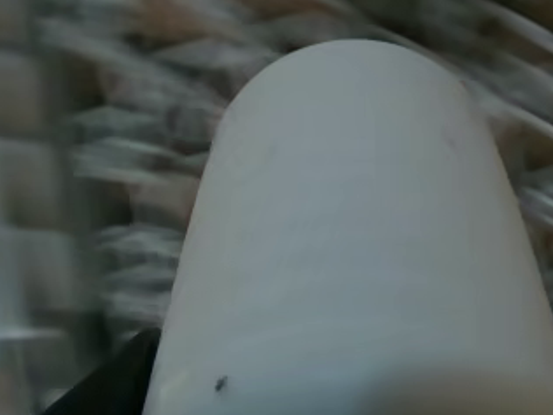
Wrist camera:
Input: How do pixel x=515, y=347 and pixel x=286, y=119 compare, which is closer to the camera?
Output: Pixel x=515, y=347.
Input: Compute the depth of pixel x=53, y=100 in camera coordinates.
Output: 0.282 m.
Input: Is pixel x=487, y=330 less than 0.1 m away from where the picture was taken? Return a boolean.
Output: True
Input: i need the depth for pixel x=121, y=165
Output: 0.308 m.
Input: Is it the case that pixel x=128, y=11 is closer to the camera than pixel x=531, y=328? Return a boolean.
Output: False
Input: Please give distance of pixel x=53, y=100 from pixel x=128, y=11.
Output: 0.063 m.
